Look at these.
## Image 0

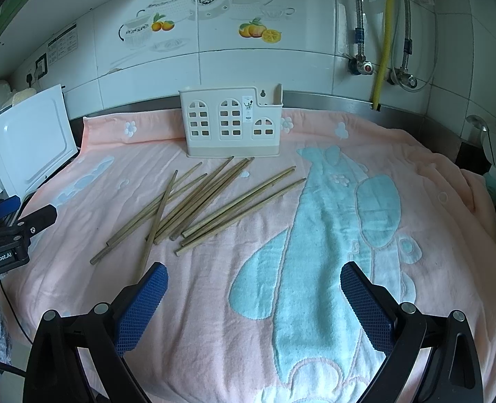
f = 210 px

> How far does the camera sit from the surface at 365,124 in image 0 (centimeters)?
45.1
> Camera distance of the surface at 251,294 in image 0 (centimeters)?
19.2
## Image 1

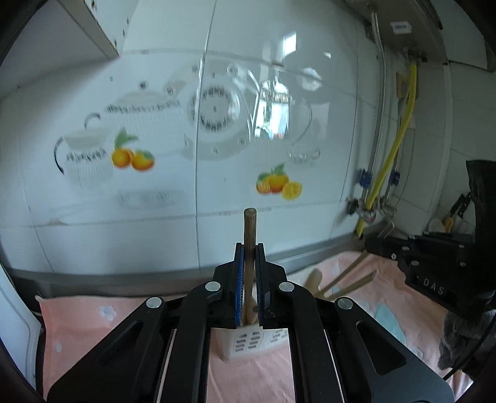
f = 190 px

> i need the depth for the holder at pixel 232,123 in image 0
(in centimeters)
37.9
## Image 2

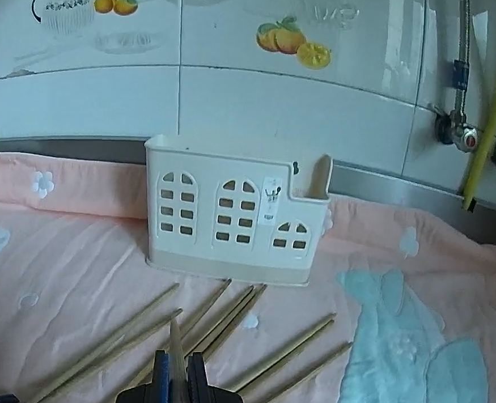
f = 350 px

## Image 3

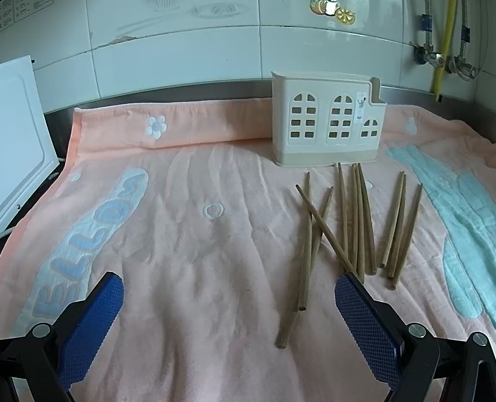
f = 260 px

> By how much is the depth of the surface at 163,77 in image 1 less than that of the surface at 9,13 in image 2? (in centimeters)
20.9
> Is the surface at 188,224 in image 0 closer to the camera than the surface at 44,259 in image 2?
yes
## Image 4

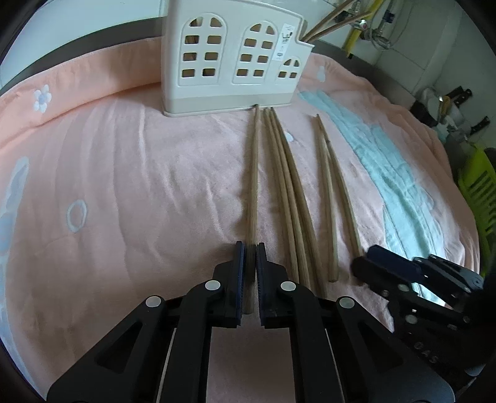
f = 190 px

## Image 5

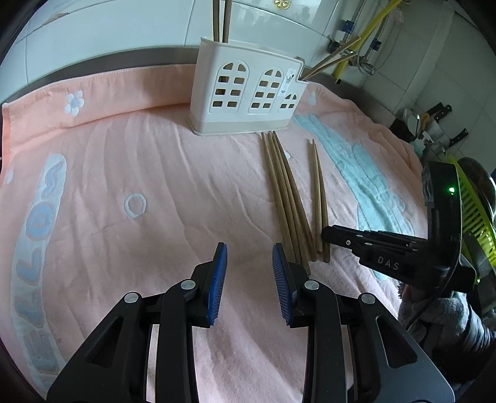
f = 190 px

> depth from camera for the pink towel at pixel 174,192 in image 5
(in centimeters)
19.6
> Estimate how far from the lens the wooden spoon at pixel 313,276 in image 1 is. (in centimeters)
31.5
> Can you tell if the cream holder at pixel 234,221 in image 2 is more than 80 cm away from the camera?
no
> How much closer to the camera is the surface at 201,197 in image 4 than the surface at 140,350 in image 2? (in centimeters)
12.6
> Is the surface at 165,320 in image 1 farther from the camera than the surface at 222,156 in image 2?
no
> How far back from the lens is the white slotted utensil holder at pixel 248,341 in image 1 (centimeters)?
22.7
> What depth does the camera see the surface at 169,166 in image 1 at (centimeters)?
25.0
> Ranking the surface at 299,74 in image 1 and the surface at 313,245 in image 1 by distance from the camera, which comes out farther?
surface at 313,245 in image 1
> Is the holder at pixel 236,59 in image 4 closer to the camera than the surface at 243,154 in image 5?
yes
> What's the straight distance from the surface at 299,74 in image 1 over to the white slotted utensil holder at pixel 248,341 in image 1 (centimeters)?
43.7
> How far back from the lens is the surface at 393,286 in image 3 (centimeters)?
21.6
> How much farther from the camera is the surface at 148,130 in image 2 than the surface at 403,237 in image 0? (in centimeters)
25.4
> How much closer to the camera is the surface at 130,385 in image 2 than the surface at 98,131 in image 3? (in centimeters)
20.8
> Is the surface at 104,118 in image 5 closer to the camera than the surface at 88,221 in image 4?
no
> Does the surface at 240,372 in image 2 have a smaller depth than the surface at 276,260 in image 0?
no
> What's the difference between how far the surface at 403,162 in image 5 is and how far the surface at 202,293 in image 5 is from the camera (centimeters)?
34.3
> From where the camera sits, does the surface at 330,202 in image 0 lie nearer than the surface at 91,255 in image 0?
no
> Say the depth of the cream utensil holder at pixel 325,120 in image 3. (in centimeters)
37.1
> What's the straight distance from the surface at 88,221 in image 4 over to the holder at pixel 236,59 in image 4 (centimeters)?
20.7
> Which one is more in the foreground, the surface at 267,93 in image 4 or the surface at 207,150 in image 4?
surface at 207,150 in image 4
